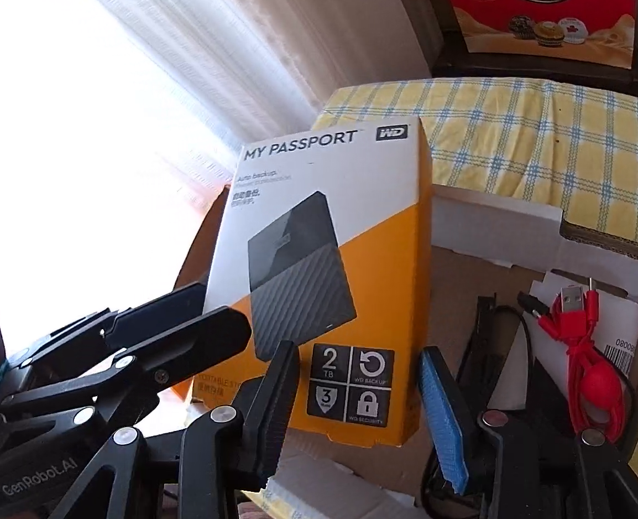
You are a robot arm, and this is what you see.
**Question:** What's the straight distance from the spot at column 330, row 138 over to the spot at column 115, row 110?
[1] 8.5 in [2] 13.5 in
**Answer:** 2

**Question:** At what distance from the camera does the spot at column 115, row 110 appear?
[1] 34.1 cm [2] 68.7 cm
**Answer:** 1

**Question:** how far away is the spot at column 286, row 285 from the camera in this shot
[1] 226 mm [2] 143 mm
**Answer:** 2

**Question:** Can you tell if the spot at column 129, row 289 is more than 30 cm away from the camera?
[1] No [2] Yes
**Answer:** 2

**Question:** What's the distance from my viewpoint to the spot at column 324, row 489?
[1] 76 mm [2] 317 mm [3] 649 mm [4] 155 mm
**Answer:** 4

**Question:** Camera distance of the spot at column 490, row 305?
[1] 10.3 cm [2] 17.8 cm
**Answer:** 2

